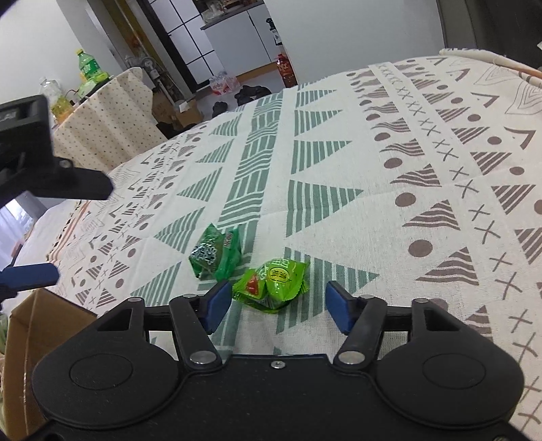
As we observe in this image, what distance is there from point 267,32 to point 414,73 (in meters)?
2.254

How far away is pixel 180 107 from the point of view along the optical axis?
1.886 m

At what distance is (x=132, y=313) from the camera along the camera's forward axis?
7.3cm

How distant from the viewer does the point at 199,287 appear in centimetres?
21.1

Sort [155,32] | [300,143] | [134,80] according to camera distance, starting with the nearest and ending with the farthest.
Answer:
[300,143]
[134,80]
[155,32]

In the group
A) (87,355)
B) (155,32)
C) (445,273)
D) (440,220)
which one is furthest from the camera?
(155,32)

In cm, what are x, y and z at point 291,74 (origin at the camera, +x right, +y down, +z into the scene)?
(9.5, -100.3, 150.9)

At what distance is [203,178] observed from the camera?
34.6 cm

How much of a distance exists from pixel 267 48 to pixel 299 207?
2462 millimetres

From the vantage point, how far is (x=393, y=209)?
7.24 inches

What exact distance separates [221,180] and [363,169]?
17.9 cm

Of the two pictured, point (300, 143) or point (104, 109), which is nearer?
point (300, 143)

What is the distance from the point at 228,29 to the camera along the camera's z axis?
1.881m

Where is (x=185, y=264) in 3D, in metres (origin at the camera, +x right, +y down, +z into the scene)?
(-0.091, 0.042, 0.236)

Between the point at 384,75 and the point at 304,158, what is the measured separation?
0.750ft

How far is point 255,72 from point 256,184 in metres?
2.454

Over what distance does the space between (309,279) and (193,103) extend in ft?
6.949

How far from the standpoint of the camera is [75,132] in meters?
0.617

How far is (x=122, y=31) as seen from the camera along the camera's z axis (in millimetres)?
1999

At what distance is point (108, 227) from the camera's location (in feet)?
1.284

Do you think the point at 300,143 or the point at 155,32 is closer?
the point at 300,143

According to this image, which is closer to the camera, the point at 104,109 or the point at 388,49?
the point at 104,109

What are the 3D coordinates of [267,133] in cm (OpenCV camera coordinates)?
(-1.5, -12.9, 35.1)
